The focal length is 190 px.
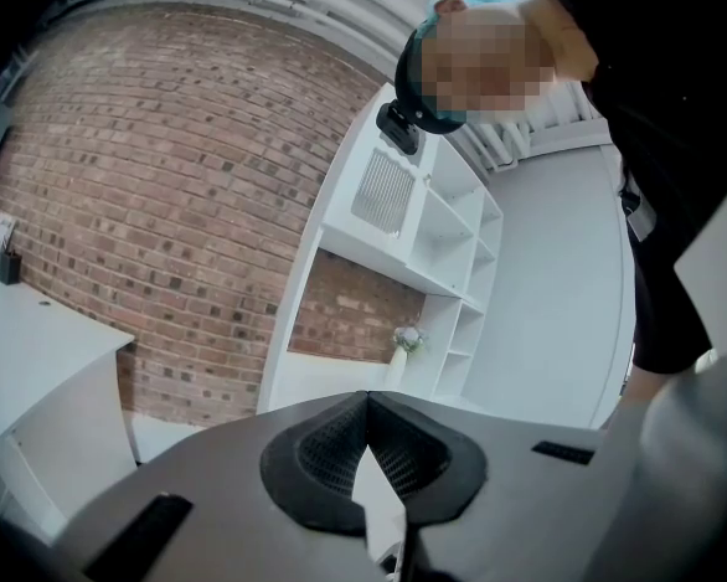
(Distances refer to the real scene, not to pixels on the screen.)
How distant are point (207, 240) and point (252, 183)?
27.2 cm

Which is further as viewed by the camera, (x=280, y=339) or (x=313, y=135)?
(x=313, y=135)

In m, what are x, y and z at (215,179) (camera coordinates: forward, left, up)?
(0.532, 0.549, 0.419)

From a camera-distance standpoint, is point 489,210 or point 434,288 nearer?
point 434,288

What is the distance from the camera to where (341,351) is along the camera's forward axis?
2.836 ft

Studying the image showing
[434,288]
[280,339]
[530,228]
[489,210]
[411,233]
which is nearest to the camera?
[280,339]

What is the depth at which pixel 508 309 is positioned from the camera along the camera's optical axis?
1.088 m

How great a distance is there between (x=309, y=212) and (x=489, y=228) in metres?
1.066

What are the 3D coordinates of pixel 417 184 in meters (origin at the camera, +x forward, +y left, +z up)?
(0.587, -0.185, 0.371)

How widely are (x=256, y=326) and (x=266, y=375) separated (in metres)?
0.204

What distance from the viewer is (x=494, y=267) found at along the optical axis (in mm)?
968

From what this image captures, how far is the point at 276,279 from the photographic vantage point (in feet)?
2.274

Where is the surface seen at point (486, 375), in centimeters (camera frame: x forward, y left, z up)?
(107.5, -84.6, -57.5)

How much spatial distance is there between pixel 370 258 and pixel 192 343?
0.743 meters

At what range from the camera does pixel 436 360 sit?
817 millimetres

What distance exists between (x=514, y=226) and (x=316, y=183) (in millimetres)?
1423

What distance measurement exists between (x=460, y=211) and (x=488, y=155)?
83.0 centimetres

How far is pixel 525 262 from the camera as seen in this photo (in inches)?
41.71

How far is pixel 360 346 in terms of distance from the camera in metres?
0.915

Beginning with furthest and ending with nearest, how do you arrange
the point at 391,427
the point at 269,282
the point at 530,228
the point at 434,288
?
the point at 530,228, the point at 434,288, the point at 269,282, the point at 391,427

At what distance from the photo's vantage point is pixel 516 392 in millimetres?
888

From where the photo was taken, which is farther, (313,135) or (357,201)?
(313,135)

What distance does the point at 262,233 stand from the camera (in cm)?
65.0
